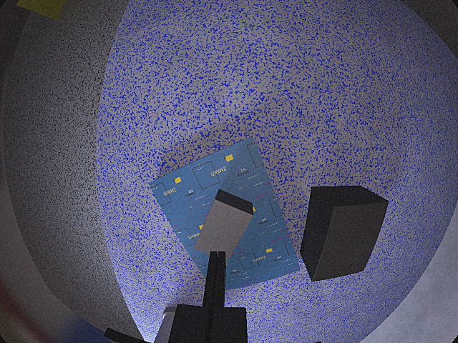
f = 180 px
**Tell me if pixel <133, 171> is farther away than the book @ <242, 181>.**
Yes

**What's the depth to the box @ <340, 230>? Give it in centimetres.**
The box @ <340, 230> appears at a camera distance of 16.0 centimetres.

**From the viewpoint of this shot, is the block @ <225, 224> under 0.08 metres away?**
No

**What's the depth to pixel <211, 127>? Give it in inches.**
In camera coordinates, pixel <211, 127> has a depth of 8.5 inches.

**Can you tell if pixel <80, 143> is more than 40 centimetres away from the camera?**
Yes

